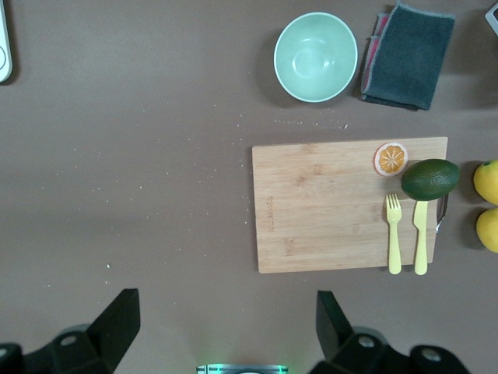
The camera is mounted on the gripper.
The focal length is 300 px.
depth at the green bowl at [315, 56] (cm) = 46.2
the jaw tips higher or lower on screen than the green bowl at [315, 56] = lower
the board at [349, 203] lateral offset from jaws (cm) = 18.7 to the right
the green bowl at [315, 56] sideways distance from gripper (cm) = 11.3 to the right
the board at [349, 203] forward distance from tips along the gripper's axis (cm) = 36.1
